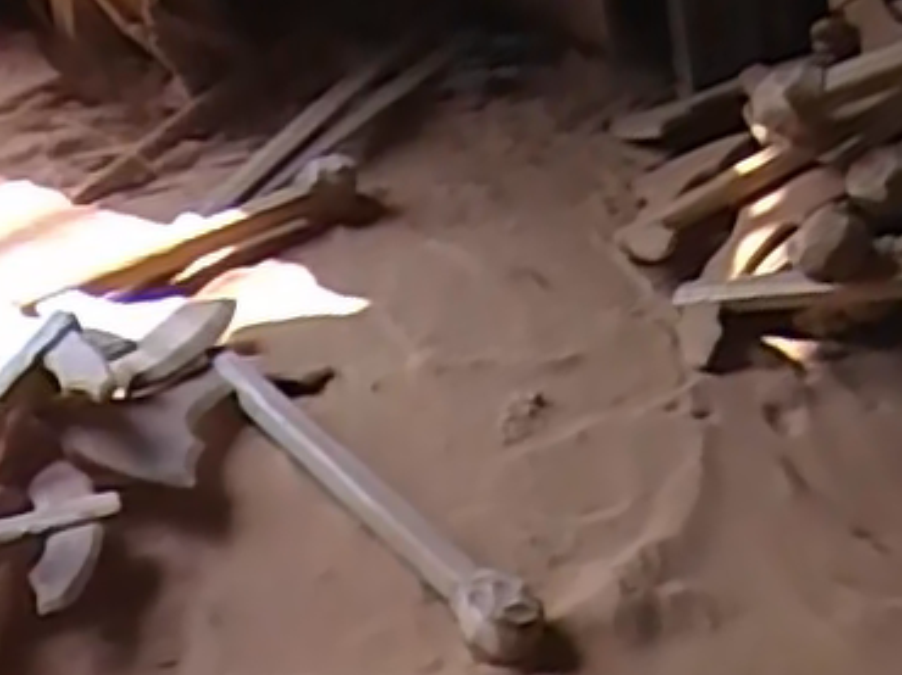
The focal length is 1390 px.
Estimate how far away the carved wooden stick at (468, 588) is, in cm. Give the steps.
Opposite edges: (229, 350), (527, 662)
Physical size ≈ 32.2 cm
Size in the image = √((527 − 229)² + (662 − 350)²) = 431 px
Depth = focal length × physical size ÷ size in the image = 1390 × 32.2 ÷ 431 = 103.8 cm
